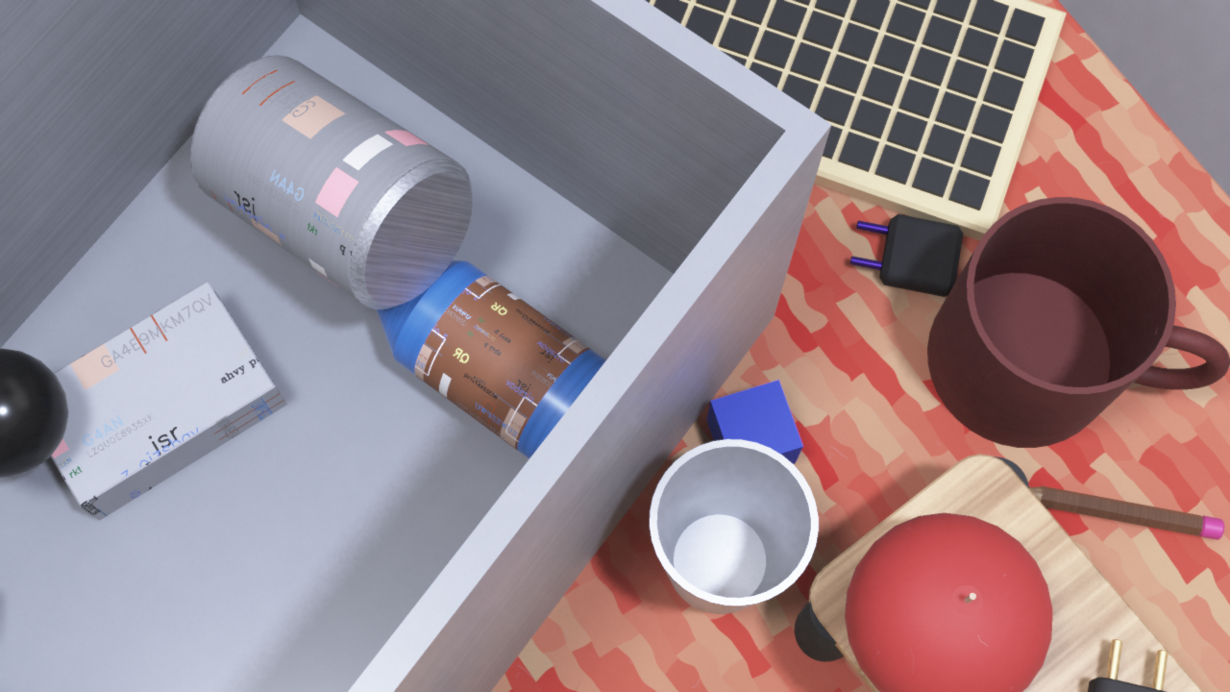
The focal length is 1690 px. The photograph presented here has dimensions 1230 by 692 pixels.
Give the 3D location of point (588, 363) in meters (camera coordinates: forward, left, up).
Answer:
(0.759, 0.012, -0.008)

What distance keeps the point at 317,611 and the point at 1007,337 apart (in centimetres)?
35.1

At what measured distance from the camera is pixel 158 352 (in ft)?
2.556

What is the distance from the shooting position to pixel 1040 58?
0.850 metres

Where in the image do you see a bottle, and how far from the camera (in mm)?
(491, 355), 754 mm

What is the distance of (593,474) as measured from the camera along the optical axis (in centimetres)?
63.4

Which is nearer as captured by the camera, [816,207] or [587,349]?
[587,349]

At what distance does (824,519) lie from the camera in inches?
31.22

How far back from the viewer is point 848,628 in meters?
0.678

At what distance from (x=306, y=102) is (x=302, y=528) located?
0.650 feet

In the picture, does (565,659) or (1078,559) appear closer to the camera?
(1078,559)

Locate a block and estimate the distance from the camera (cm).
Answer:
(756, 419), 77.3 cm

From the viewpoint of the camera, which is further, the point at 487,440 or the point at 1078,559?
the point at 487,440

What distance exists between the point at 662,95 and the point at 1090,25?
60.6cm

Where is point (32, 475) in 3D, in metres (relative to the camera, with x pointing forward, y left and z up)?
(0.794, 0.273, -0.061)

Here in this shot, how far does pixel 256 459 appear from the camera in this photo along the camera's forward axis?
2.614 ft

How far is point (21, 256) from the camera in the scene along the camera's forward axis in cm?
77.7

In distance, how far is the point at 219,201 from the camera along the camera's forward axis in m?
0.759

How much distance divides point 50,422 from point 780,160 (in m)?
0.342
